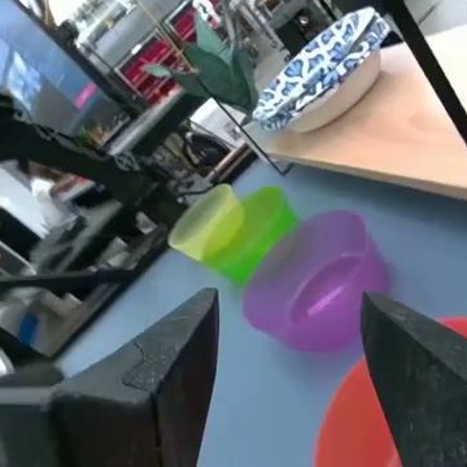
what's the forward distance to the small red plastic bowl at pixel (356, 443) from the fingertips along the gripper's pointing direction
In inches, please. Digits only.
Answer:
2.4
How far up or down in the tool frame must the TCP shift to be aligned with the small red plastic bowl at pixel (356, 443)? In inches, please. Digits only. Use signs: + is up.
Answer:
-4.3
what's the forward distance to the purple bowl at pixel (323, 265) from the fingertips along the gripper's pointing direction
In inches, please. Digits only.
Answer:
9.5
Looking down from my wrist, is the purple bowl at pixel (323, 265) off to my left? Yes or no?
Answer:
No.
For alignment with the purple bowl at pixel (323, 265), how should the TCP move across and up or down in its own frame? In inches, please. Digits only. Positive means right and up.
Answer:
2.0, -3.9
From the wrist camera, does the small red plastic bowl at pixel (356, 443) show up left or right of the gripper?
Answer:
right
